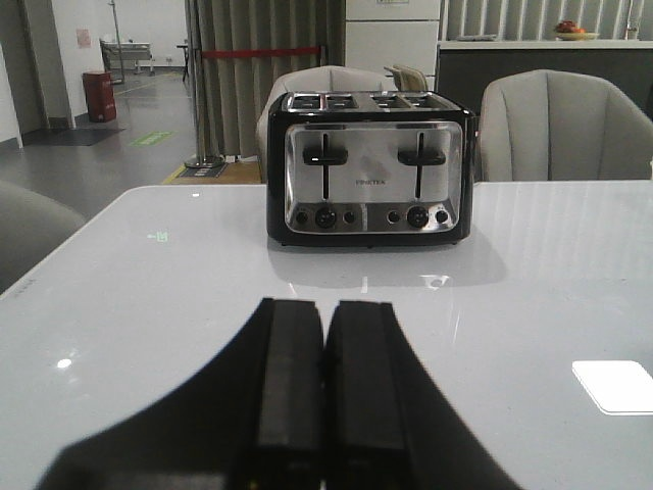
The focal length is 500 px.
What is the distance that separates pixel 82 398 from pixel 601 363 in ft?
1.377

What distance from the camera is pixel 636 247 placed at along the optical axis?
65.2 centimetres

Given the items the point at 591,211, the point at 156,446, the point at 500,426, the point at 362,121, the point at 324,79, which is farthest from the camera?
the point at 324,79

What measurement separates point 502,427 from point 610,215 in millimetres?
529

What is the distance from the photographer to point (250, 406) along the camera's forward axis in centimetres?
7.7

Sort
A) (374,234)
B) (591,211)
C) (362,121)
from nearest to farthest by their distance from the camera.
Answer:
(362,121), (374,234), (591,211)

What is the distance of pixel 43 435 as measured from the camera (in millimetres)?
352

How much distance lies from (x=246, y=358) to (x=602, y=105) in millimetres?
1489

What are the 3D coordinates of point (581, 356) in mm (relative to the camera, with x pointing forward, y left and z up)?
(433, -218, -115)

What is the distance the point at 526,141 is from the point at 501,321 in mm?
997

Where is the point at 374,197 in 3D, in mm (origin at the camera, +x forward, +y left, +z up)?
(623, -59, 31)

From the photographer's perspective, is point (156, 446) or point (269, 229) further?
point (269, 229)

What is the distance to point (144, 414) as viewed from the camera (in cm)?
7.2

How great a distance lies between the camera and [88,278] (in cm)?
57.8

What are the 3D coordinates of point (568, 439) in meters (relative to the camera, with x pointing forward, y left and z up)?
(0.346, -0.166, -0.149)

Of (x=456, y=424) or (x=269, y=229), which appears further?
(x=269, y=229)

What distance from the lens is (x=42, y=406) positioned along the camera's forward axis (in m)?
0.378

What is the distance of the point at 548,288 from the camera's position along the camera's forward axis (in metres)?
0.550

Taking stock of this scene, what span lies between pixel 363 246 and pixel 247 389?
0.576 metres

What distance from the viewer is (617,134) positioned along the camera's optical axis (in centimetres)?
131.6

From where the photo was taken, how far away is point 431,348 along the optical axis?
1.464 feet

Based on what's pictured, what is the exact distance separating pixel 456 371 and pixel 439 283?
0.515ft

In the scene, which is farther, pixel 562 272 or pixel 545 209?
pixel 545 209
